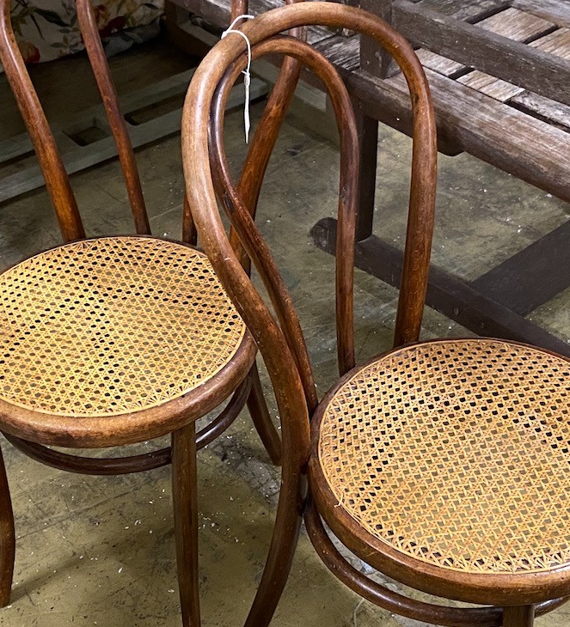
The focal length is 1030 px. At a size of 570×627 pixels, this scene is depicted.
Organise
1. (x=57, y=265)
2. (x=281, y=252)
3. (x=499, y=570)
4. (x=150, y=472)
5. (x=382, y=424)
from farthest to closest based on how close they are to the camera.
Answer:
(x=281, y=252) > (x=150, y=472) > (x=57, y=265) > (x=382, y=424) > (x=499, y=570)

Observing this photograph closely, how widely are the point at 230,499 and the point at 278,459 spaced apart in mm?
114

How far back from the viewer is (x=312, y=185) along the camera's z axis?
2.65m

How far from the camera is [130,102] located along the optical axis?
285cm

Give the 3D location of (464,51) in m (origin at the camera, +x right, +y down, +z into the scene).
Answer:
(0.26, -0.38, 1.54)

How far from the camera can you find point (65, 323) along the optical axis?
1.49 metres

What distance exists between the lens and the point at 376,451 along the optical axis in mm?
1283

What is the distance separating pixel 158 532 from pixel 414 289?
0.67 meters

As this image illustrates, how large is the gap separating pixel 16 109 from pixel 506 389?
2.06 metres

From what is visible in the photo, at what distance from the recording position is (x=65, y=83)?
3108 millimetres

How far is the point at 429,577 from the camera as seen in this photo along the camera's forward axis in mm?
1131

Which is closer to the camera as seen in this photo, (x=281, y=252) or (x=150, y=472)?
(x=150, y=472)

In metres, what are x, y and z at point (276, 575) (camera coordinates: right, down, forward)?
(-0.01, 0.36, 1.40)

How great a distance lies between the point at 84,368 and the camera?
1.41 metres

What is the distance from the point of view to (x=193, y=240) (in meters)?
1.70

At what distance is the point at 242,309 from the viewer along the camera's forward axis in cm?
112

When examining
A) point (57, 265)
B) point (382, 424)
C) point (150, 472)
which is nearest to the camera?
point (382, 424)

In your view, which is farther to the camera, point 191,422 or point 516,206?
point 516,206

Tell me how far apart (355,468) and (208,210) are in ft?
1.27

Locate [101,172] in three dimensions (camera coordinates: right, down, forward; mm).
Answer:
(-474, -363, 2726)

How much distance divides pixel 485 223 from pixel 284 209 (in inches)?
19.4

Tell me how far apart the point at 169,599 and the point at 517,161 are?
890 mm
